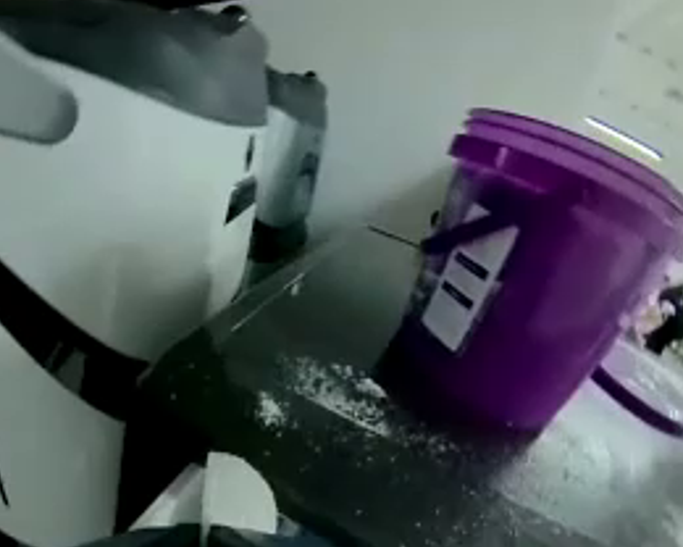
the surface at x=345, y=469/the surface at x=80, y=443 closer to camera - The surface at x=345, y=469
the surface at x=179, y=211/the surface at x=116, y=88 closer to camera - The surface at x=116, y=88
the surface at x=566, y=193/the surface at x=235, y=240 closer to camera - The surface at x=566, y=193
